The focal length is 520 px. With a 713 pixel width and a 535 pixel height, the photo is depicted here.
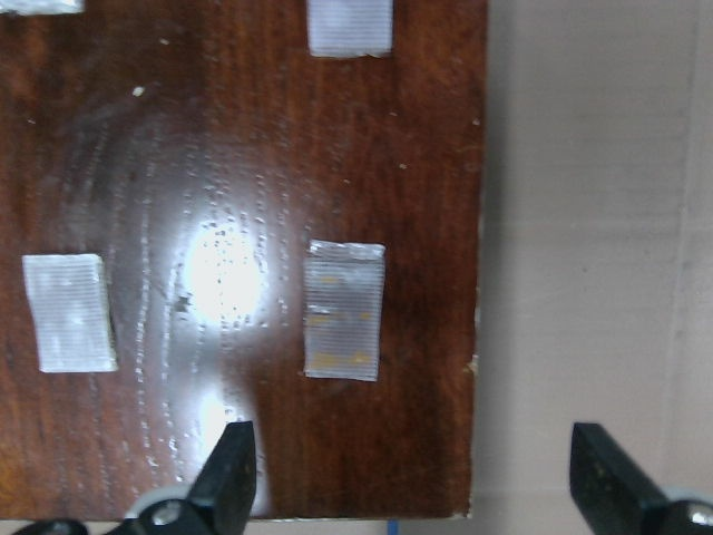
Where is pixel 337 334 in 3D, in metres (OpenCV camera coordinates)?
(-0.012, 0.029, 0.220)

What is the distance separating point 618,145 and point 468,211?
247mm

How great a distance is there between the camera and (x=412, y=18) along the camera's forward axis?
198 mm

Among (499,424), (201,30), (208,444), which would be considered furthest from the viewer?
(499,424)

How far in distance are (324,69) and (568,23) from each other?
0.258 m

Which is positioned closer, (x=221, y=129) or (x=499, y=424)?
(x=221, y=129)

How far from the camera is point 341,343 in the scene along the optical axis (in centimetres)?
22.1

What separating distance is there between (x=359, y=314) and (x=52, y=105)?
148mm

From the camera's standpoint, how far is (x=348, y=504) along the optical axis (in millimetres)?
233

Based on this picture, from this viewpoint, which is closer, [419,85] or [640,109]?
[419,85]

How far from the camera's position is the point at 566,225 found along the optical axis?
406mm

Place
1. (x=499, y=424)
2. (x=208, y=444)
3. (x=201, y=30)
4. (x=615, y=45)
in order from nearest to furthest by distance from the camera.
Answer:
(x=201, y=30) → (x=208, y=444) → (x=615, y=45) → (x=499, y=424)

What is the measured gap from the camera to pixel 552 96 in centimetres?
38.7

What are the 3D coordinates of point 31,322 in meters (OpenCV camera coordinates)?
(-0.141, 0.024, 0.219)

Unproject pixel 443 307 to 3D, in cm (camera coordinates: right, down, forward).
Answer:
(3.3, 1.7, 21.8)

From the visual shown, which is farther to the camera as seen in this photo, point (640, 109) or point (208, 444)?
point (640, 109)

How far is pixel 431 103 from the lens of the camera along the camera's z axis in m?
0.203

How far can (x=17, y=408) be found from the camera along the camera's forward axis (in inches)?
8.88

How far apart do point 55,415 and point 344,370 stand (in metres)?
0.128

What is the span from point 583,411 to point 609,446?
34.6 centimetres

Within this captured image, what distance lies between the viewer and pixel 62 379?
0.733ft

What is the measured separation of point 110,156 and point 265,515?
0.169 meters

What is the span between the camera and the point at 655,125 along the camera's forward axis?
39.1 cm
